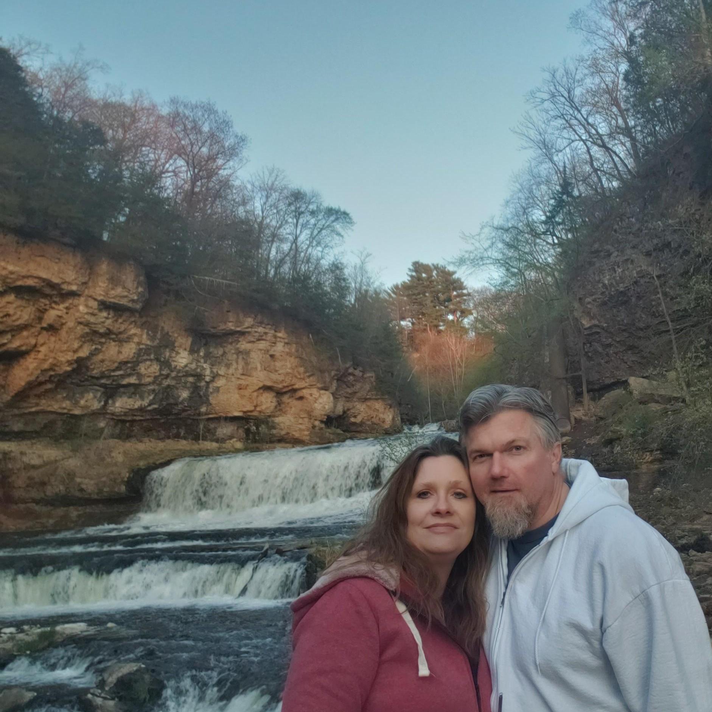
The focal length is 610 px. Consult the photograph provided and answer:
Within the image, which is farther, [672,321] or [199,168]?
[199,168]

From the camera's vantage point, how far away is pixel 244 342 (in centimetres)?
2022

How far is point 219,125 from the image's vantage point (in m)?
28.5

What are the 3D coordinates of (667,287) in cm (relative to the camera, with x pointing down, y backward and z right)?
(-150, -1345, 683)

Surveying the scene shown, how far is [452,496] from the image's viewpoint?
1866 mm

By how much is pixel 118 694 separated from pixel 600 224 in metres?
15.4

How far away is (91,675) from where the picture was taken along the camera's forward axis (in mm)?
5773

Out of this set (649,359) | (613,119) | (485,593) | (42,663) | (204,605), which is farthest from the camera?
(613,119)

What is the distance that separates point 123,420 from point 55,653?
12432 millimetres

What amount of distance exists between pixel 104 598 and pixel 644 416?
32.2ft

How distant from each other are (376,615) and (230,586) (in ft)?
24.1

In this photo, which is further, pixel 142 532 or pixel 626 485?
pixel 142 532

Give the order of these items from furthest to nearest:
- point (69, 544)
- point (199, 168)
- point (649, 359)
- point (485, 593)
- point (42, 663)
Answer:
point (199, 168) → point (649, 359) → point (69, 544) → point (42, 663) → point (485, 593)

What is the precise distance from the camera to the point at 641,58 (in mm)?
15164

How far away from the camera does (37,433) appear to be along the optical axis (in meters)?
16.7

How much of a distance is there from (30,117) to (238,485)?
12.0 metres

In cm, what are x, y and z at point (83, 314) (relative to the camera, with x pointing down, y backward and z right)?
(-111, -1650, -732)

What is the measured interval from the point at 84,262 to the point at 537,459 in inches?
660

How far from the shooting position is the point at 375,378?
2319cm

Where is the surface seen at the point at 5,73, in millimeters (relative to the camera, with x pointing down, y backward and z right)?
(-8207, -17812, -10173)

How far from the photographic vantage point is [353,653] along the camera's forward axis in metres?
1.42

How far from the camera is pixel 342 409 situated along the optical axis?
72.0ft

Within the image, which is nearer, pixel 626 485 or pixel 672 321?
pixel 626 485
